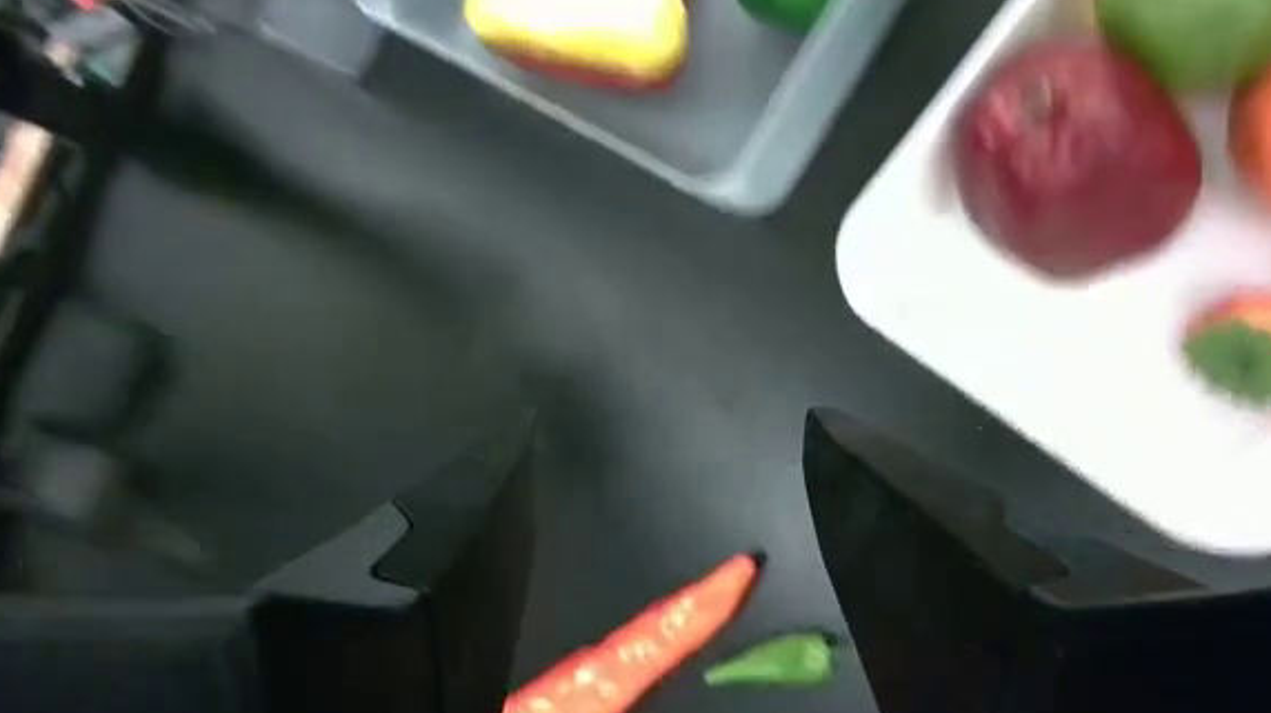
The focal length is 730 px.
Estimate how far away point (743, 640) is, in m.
0.312
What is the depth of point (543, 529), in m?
0.365
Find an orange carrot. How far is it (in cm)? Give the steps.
Pixel: (589, 687)
Endpoints: (620, 627), (655, 683)
Apparent span = sqrt((655 - 620)^2 + (683 - 627)^2) = 66 px
True span: about 2.7 cm
Depth = focal length * true span / apparent span = 730 * 2.7 / 66 = 29.9 cm
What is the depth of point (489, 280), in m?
0.401
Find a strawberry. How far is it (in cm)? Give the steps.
Pixel: (1256, 338)
Endpoints: (1257, 292), (1257, 405)
Apparent span = 405 - 292 = 113 px
True span: about 3.5 cm
Depth = focal length * true span / apparent span = 730 * 3.5 / 113 = 22.6 cm
